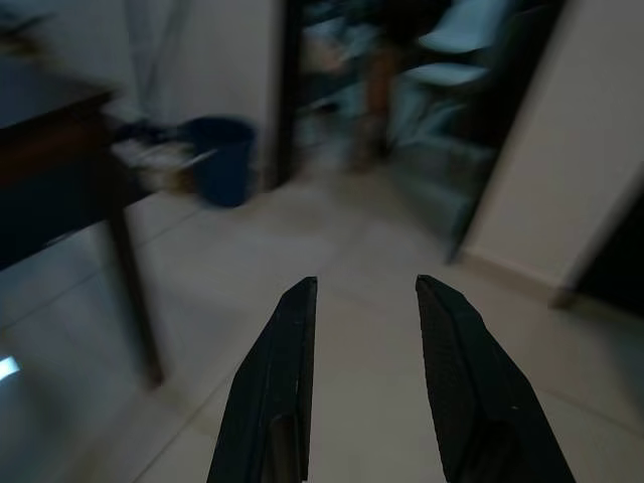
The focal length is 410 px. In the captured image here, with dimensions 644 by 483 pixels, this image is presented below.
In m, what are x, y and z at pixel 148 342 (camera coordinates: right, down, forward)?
(-0.358, 0.221, 0.847)

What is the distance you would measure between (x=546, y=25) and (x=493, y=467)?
1138 mm

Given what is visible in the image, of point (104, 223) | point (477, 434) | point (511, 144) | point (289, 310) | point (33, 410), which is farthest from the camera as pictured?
point (511, 144)

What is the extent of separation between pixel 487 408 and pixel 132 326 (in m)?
0.864

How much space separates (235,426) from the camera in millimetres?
66

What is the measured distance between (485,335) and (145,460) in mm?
923

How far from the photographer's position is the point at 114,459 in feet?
2.642

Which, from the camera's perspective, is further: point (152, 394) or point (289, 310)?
point (152, 394)

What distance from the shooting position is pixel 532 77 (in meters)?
1.008

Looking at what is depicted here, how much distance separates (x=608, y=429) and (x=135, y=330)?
105.3 cm

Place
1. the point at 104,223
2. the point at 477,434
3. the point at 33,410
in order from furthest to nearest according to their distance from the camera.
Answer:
the point at 33,410 > the point at 104,223 > the point at 477,434

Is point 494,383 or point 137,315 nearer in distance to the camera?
point 494,383

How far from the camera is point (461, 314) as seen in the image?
86 mm

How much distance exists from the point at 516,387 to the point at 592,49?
112.9cm

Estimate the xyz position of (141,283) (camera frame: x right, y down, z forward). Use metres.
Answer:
(-0.339, 0.089, 0.771)

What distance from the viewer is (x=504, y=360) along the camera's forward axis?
0.076m

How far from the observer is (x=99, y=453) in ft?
2.657

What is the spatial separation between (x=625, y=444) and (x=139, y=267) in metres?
1.084

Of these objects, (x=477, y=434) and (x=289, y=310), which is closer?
(x=477, y=434)

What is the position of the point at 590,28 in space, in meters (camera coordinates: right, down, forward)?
(0.601, -0.463, 0.914)

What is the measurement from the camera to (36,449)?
0.808m

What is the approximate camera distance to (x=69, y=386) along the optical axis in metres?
0.887

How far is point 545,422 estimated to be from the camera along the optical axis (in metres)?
0.067
